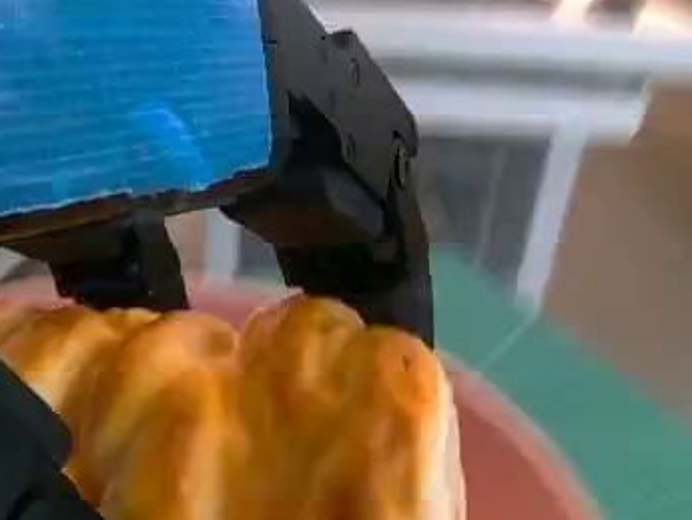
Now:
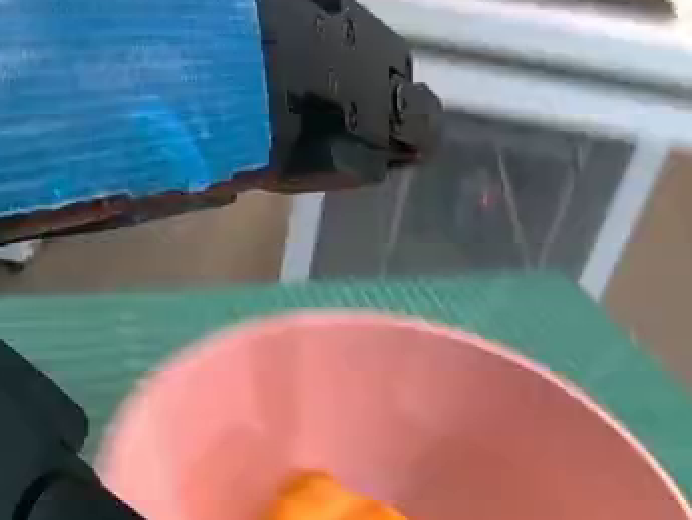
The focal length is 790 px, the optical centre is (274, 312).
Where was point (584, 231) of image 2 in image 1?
[510, 242]
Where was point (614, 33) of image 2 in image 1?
[500, 26]
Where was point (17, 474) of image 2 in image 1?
on the gripper
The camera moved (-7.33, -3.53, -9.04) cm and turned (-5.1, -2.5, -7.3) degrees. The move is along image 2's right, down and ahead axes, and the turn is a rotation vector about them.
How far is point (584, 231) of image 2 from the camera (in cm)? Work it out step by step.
In image 1: (510, 242)
Lens distortion: small
Without the rotation = (510, 242) rotated by (5.1, 2.5, 7.3) degrees = (562, 203)
Shift in y = 203 - 231 = -28 px
Pixels from centre = 203 - 312 = -109 px
Depth = (focal length * move down - pixels from centre * move ahead) / shift = (790 * (-3.53) - (-109) * (-9.04)) / (-28) = (-2788.7 - 985.36) / (-28) = -3774.06 / (-28) = 134.8 cm
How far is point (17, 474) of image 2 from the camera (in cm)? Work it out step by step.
In image 1: it moves with the camera, so can't triangulate
Depth by eye: about 8.8 cm
